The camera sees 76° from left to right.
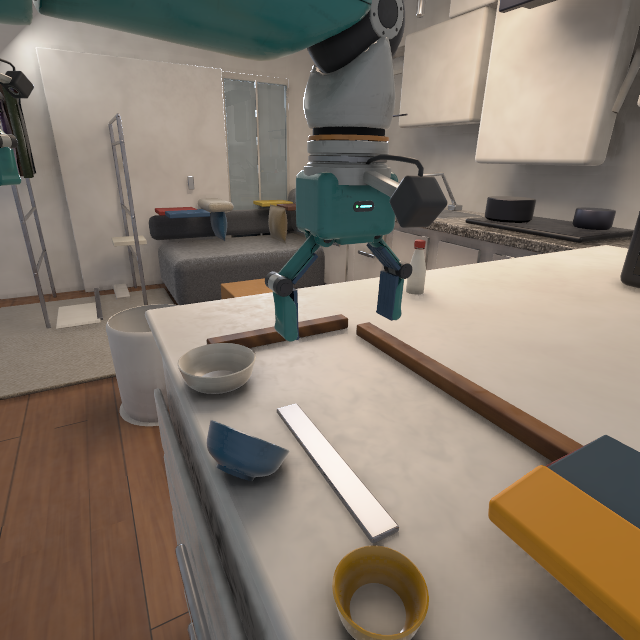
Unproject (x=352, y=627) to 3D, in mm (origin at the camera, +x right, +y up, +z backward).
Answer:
(21, -202, -266)

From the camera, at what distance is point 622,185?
270.4cm

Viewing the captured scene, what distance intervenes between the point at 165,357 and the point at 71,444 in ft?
5.262

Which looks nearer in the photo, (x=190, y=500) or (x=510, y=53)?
(x=190, y=500)

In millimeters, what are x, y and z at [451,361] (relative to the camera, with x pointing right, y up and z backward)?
(218, -69, -673)

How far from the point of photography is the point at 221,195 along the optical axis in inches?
169.07

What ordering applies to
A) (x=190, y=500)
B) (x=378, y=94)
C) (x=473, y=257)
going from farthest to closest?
(x=473, y=257) > (x=190, y=500) > (x=378, y=94)

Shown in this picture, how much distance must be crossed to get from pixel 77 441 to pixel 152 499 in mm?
593

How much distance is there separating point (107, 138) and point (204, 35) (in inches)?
163.89

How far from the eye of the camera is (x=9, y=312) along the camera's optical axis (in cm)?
336.8

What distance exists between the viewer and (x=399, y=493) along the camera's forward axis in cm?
40.4

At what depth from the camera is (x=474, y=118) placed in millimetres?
3161

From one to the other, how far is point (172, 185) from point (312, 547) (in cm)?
425.2

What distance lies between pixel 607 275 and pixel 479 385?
2.965 ft

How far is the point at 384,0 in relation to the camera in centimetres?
25.9

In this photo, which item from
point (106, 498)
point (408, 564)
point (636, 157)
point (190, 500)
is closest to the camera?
point (408, 564)

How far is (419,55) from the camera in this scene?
3495 mm

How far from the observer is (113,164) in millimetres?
3737

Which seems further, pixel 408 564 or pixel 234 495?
pixel 234 495

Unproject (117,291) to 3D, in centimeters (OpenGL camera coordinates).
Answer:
(-193.2, 27.2, -387.5)

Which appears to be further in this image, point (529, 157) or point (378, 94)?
point (529, 157)

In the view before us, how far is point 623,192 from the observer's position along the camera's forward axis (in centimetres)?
270.5

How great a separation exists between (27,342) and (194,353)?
2.896 metres
